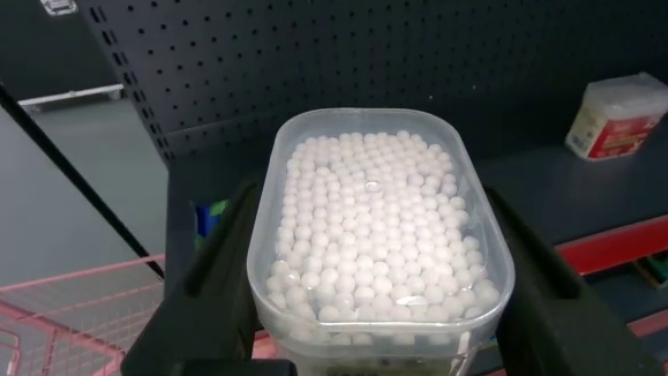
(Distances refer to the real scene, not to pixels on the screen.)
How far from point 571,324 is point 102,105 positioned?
271.6 cm

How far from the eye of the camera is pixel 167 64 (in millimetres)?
465

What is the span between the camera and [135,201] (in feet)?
5.93

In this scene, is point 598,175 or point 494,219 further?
point 598,175

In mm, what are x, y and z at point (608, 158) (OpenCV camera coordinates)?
(350, -37, 479)

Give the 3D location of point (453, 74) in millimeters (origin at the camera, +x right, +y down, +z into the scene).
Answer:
(180, -170, 571)

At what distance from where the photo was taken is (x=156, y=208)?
1.76m

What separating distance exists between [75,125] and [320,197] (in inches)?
102.51

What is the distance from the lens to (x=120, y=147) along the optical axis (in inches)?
81.84

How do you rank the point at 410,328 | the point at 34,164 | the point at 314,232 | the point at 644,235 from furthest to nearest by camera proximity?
the point at 34,164, the point at 644,235, the point at 314,232, the point at 410,328

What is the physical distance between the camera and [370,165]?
12.4 centimetres

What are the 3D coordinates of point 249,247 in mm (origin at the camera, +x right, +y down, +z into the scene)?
(-21, 15, 95)

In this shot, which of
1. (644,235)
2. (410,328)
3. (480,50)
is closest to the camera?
(410,328)

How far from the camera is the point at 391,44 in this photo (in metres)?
0.52

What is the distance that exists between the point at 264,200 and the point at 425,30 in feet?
1.58

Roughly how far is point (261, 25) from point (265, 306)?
17.44 inches

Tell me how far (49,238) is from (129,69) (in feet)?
5.39

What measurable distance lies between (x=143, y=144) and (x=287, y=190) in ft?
7.28

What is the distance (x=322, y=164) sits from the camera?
0.412 feet

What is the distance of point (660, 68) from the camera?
629 mm

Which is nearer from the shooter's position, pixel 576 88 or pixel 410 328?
pixel 410 328

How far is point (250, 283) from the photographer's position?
8.7cm

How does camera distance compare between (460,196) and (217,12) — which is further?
(217,12)
